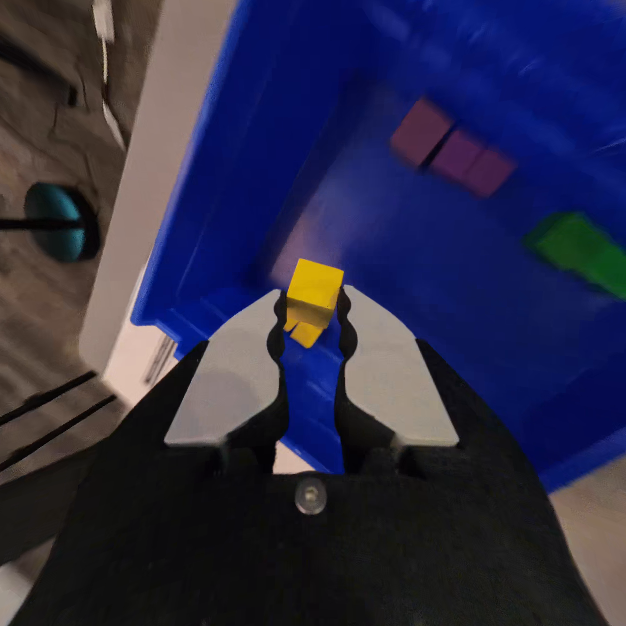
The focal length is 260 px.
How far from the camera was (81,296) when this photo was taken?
1470 millimetres

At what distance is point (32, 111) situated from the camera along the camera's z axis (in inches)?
47.06

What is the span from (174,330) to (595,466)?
11.07 inches

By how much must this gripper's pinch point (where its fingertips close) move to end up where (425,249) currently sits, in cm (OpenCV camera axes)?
(8.5, -3.7, 5.6)

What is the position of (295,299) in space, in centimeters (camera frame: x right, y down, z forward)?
(-0.9, -0.7, 12.9)

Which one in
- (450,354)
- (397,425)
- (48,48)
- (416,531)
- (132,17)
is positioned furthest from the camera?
(48,48)

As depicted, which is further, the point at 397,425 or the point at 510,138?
the point at 510,138

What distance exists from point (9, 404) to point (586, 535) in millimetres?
3167

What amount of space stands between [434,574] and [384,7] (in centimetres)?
19.6

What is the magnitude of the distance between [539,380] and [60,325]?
86.53 inches

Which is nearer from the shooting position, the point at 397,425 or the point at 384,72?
the point at 397,425

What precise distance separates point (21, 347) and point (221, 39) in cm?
248.7

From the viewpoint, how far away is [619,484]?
0.213m

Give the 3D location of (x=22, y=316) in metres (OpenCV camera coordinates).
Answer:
(-1.842, 0.022, 1.664)

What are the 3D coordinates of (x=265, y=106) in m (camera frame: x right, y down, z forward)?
(-0.024, -0.106, 0.135)

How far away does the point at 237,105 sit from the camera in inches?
4.78

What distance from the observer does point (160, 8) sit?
0.923 meters

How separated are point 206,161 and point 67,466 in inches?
31.06

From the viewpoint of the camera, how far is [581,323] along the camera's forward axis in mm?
184

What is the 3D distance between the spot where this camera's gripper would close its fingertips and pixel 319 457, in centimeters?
10.2

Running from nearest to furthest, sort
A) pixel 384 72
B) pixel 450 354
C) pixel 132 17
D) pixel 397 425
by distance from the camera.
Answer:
pixel 397 425 → pixel 384 72 → pixel 450 354 → pixel 132 17

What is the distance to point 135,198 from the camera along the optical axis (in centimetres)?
25.5

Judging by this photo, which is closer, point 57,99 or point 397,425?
point 397,425

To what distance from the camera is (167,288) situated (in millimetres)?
167

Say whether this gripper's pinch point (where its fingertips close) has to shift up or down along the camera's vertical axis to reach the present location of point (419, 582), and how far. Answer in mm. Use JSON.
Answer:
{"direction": "down", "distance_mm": 51}

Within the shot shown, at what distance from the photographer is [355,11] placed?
132mm

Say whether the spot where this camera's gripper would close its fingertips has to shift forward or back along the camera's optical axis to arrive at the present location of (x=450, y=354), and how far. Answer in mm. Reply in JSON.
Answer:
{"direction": "forward", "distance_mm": 73}
